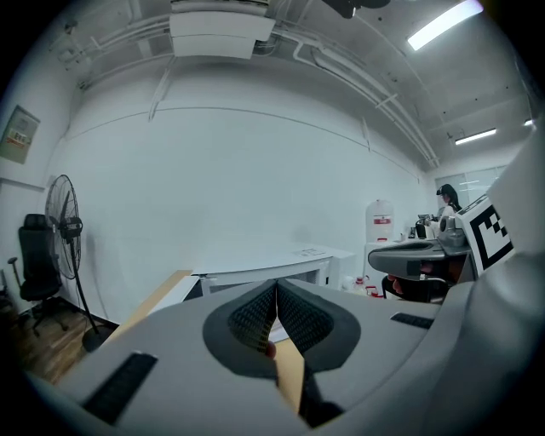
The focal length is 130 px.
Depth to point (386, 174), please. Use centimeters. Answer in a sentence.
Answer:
The z-distance from the camera to point (386, 174) is 153.5 centimeters.
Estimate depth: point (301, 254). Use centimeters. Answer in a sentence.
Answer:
Measured from the camera, point (301, 254) is 36.0 centimeters away.
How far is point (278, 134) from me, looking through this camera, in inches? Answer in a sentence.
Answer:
The camera is separated from point (278, 134) by 40.9 inches.
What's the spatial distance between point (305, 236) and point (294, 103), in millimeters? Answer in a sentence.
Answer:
The vector from point (305, 236) to point (294, 103) has a length of 1396 millimeters.
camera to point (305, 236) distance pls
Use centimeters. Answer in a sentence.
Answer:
Point (305, 236) lies at roughly 106.9 centimeters from the camera.
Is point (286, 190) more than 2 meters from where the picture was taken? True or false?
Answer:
false
